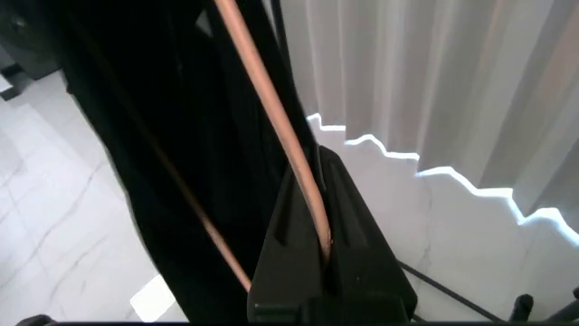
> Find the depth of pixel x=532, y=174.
About 41.7 inches
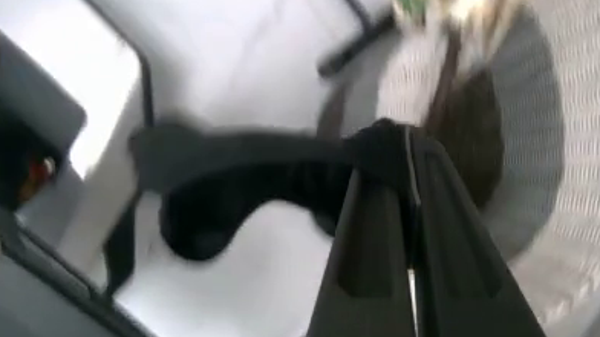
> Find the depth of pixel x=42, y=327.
About 14.0 inches
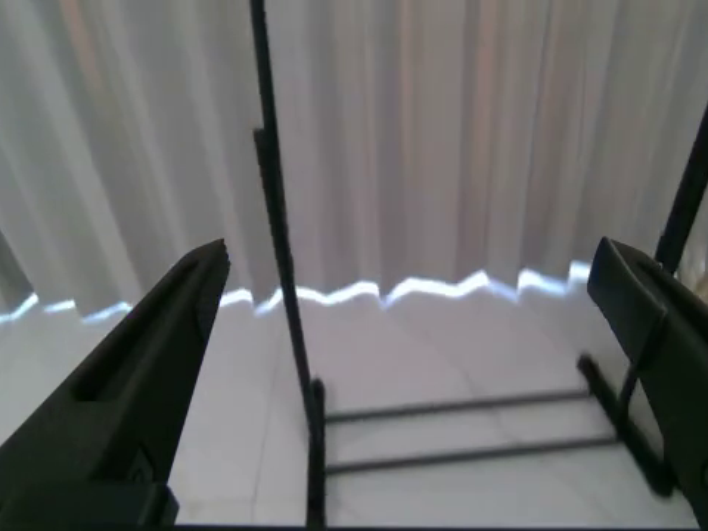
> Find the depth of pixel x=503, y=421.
About 44.7 inches
